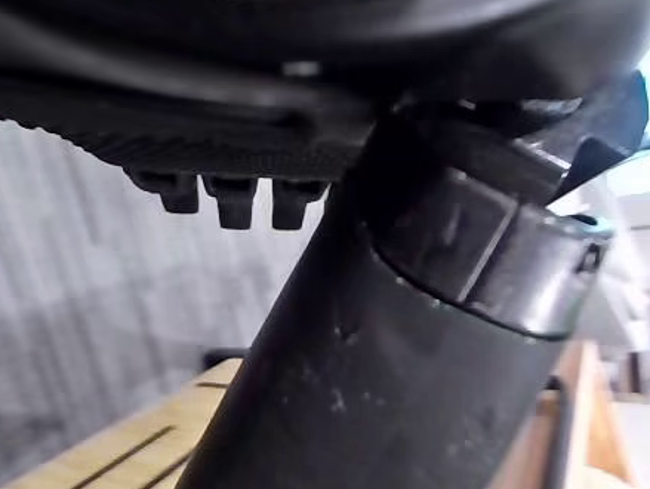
how far away is point (461, 322) from the camera in this shot
I need it in millimeters. No need to be exact. Number only.
58
how far away is point (57, 245) from the camera in this shot
I need it in millimeters. No need to be exact. Number only.
665
how far away is point (452, 71) from the camera in this shot
I need it in millimeters. No need to be exact. Number only.
53
how far away is point (2, 193) from the camera in this shot
I need it in millimeters. No need to be exact. Number only.
613
how far away is point (496, 394) from the camera in this shot
I need it in millimeters. No need to be exact. Number only.
60
how far away is point (253, 434) from the camera in this shot
I need it in millimeters. No need to be exact. Number only.
56
